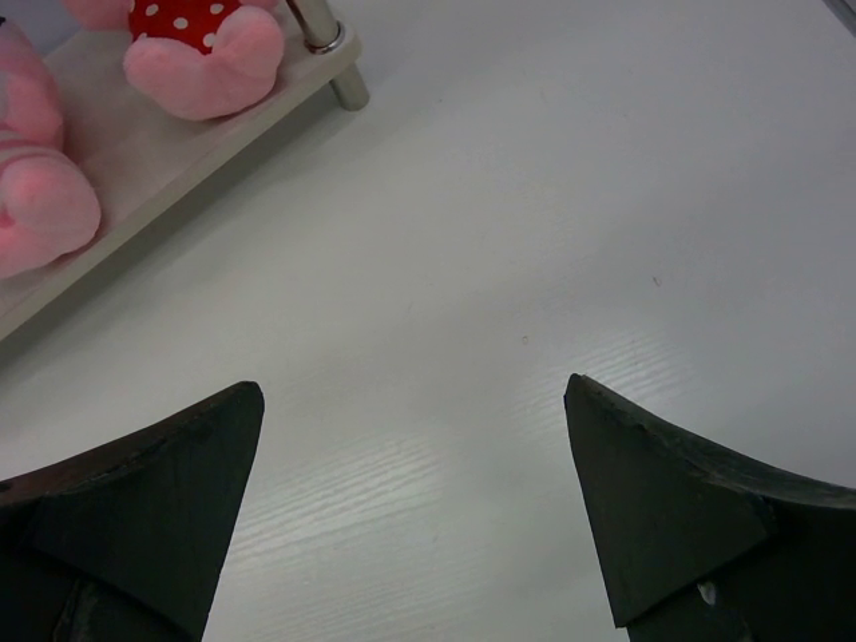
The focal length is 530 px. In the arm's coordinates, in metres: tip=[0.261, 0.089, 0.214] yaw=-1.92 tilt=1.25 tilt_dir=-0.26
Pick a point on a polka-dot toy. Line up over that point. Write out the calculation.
Polka-dot toy: at (191, 23)
Spot straight below the gripper: (501, 464)
Gap right in the image ≈ -0.153 m
Gap up in the image ≈ 0.249 m
Image right, in the arm's axes = (cos(yaw), sin(yaw)) = (cos(-1.92), sin(-1.92)) = (-0.342, -0.940)
Image up, in the arm's axes = (-sin(yaw), cos(yaw)) = (0.940, -0.342)
Move = gap right × image right + gap up × image up = -0.153 × (-0.342, -0.940) + 0.249 × (0.940, -0.342) = (0.286, 0.059) m
Goal = tip + move = (0.261, 0.089) + (0.286, 0.059) = (0.547, 0.148) m
Distance to move = √(0.286² + 0.059²) = 0.292 m
Lined up before the move (within 0.02 m)? 0.292 ≥ 0.02, so no
